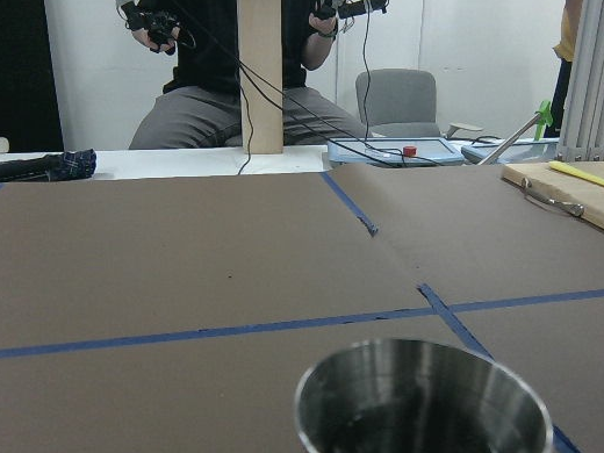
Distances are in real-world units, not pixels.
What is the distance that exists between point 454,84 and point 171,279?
102.57 inches

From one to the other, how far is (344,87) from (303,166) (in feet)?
5.05

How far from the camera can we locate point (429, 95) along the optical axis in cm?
257.6

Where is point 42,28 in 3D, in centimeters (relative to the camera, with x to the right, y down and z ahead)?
(-102.2, -78.1, 218.7)

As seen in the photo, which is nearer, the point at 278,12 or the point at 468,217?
the point at 468,217

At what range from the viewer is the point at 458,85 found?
9.060 feet

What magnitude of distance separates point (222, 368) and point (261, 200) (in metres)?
0.33

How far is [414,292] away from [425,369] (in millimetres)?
262

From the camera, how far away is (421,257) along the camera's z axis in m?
0.47

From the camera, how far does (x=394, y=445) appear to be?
0.15 meters

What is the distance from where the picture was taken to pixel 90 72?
2393mm

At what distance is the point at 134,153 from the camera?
134.1cm

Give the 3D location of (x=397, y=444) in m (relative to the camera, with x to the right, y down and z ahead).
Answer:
(0.028, 0.063, 0.155)

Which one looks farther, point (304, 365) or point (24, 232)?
point (24, 232)

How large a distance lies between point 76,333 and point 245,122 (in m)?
1.01

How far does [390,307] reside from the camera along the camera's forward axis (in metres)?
0.39

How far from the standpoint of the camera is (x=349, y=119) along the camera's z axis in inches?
62.25

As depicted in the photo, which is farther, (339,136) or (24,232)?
(339,136)

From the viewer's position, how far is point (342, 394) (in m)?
0.15

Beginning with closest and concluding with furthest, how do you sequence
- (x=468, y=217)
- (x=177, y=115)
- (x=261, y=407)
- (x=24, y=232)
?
(x=261, y=407)
(x=24, y=232)
(x=468, y=217)
(x=177, y=115)

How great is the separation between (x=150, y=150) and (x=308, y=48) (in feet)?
2.07

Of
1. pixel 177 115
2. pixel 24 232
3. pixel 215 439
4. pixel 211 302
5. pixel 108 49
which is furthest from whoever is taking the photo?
pixel 108 49

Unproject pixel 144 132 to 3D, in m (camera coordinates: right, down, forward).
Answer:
(-0.412, -0.245, 1.444)
